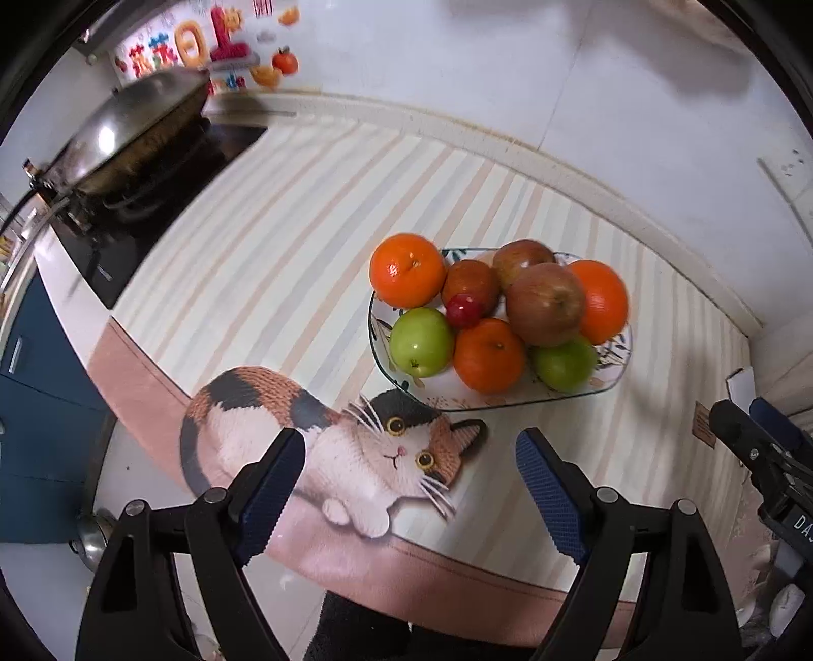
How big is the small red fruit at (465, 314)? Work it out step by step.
Actual size ≈ 2.7 cm
Opposite edges: (465, 294), (465, 328)
Apparent size = 328 − 294 = 34 px
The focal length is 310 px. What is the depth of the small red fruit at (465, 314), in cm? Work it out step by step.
Distance = focal length × actual size ÷ apparent size = 310 × 2.7 ÷ 34 = 24.6 cm
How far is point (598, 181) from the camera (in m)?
0.34
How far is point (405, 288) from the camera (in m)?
0.24
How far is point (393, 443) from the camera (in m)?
0.26
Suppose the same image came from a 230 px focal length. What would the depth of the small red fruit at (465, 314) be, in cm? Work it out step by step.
Distance = focal length × actual size ÷ apparent size = 230 × 2.7 ÷ 34 = 18.3 cm
